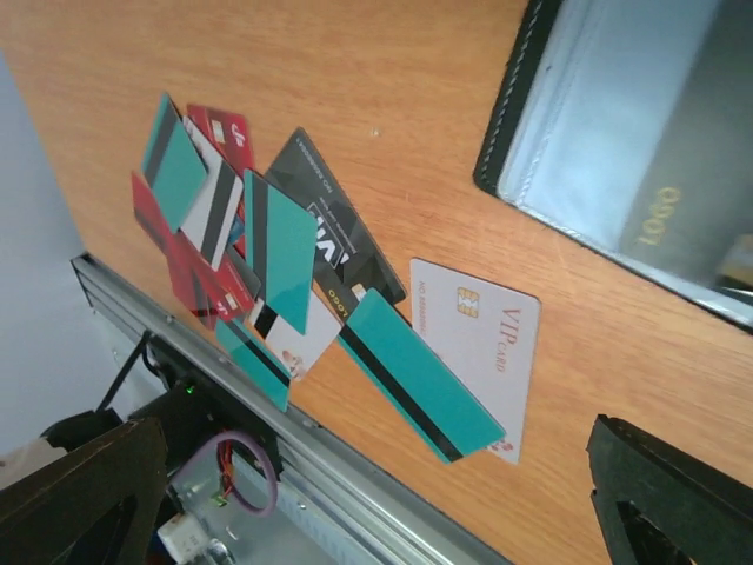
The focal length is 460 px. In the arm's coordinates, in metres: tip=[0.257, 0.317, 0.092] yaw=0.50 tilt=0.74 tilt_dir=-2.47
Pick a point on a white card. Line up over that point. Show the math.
White card: at (482, 324)
Spot straight below the gripper: (551, 281)
Error right in the image: about -0.020 m
Error up in the image: about -0.028 m
Image right, in the arm's axes = (cos(yaw), sin(yaw)) = (cos(0.50), sin(0.50)) = (0.878, 0.479)
Image up, in the arm's axes = (-sin(yaw), cos(yaw)) = (-0.479, 0.878)
Move = error right * image right + error up * image up = -0.020 * (0.878, 0.479) + (-0.028) * (-0.479, 0.878) = (-0.004, -0.034) m
Target = tip + move = (0.257, 0.317) + (-0.004, -0.034) = (0.253, 0.283) m
Length of the move = sqrt((-0.004)^2 + (-0.034)^2) = 0.034 m
Lined up already (within 0.02 m)? 0.034 >= 0.02, so no
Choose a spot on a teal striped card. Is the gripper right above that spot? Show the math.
Teal striped card: at (412, 377)
Spot straight below the gripper: (551, 281)
Error right in the image: about -0.052 m
Error up in the image: about -0.076 m
Image right, in the arm's axes = (cos(yaw), sin(yaw)) = (cos(0.50), sin(0.50)) = (0.878, 0.479)
Image up, in the arm's axes = (-sin(yaw), cos(yaw)) = (-0.479, 0.878)
Move = error right * image right + error up * image up = -0.052 * (0.878, 0.479) + (-0.076) * (-0.479, 0.878) = (-0.009, -0.092) m
Target = tip + move = (0.257, 0.317) + (-0.009, -0.092) = (0.248, 0.225) m
Length of the move = sqrt((-0.009)^2 + (-0.092)^2) = 0.092 m
Lined up (within 0.02 m)? 0.092 >= 0.02, so no
